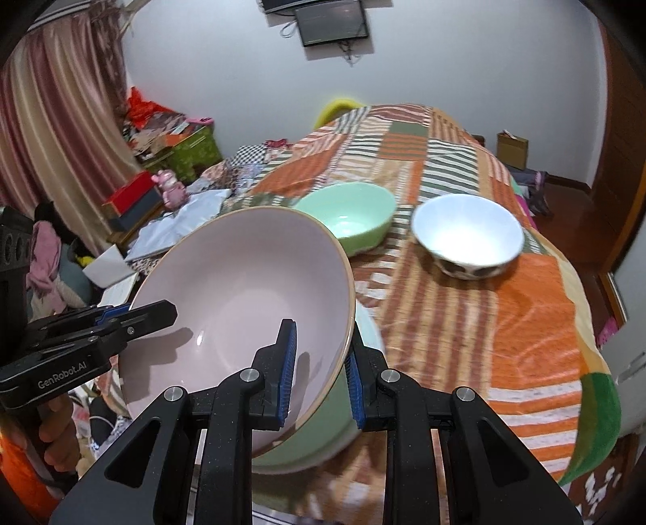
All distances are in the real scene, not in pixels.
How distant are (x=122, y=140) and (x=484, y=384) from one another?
211.5 cm

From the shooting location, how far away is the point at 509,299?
196 millimetres

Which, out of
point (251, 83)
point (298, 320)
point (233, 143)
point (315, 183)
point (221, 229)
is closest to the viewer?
point (298, 320)

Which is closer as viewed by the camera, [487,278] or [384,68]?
[487,278]

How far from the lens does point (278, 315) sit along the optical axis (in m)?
0.156

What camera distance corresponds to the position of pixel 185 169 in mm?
1372

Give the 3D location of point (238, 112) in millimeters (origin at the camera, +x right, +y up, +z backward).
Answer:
(-549, 1108, -1472)

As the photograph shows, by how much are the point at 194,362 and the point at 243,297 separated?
0.059m

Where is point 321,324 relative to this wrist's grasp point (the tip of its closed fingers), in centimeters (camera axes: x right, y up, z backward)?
(0.2, 0.6, -0.2)

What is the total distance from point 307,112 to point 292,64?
0.365m

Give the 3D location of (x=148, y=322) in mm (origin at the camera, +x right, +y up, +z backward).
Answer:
(-103, -33, -127)

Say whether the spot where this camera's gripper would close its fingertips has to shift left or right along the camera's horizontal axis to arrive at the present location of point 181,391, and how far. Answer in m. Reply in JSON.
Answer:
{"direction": "left", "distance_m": 0.044}

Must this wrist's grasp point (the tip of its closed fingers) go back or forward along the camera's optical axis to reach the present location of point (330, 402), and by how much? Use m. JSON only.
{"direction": "forward", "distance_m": 0.040}

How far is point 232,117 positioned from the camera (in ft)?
4.939

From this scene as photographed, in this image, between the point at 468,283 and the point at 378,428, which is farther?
the point at 468,283

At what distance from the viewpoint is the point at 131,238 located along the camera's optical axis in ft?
2.975

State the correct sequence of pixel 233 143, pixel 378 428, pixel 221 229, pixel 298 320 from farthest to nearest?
pixel 233 143
pixel 221 229
pixel 298 320
pixel 378 428

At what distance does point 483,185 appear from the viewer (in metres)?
0.405

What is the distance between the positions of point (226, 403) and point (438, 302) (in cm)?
22.1

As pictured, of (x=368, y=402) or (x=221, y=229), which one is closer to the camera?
(x=368, y=402)

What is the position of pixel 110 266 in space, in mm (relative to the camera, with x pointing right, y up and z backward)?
(-679, 7, -620)

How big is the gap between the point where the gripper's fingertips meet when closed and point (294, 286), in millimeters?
39

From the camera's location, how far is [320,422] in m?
0.157

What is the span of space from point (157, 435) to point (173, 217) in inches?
39.68

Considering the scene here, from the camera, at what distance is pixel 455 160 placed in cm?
44.1

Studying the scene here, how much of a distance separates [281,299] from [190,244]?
80 millimetres

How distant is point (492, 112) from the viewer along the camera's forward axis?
1.051m
